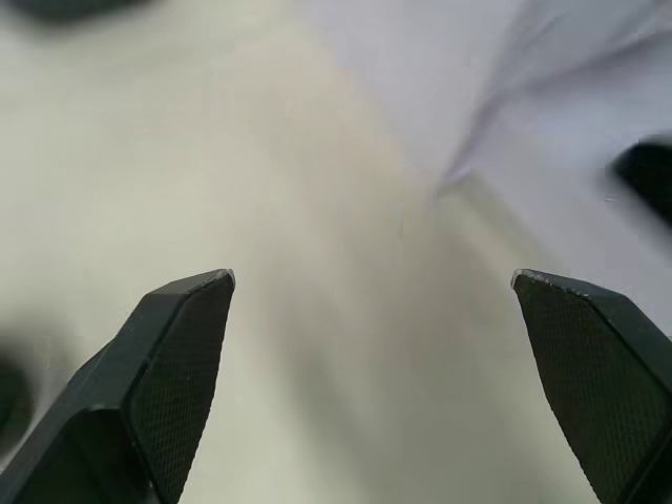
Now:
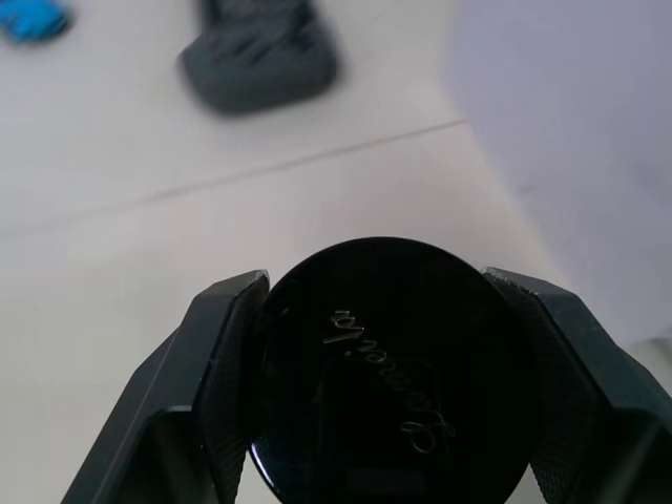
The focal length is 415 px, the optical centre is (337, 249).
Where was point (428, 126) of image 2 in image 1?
[248, 35]
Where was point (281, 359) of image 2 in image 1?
moved
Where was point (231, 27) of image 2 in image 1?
out of view
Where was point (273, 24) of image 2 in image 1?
out of view
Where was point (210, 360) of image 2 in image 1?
on the gripper
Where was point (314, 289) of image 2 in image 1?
moved
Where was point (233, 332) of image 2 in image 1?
on the gripper
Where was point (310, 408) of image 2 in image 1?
moved
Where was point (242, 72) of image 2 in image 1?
out of view
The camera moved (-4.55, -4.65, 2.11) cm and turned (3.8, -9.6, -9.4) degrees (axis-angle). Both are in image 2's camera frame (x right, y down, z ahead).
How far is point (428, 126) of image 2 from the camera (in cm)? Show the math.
Same point in image 1: (248, 35)
Lens distortion: small
Corrected for the turn = (248, 35) rotated by (-3.8, 9.6, 9.4) degrees = (352, 66)
Shift in x = 352 - 428 = -76 px
Pixels from centre = 352 - 337 = 15 px
Depth = (focal length * move right - pixels from centre * move ahead) / shift = (415 * (-4.55) - 15 * 2.11) / (-76) = (-1888.25 - 31.65) / (-76) = -1919.9 / (-76) = 25.3 cm
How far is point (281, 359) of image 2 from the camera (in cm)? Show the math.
Same point in image 1: it moved, so can't triangulate
Depth: about 7.4 cm
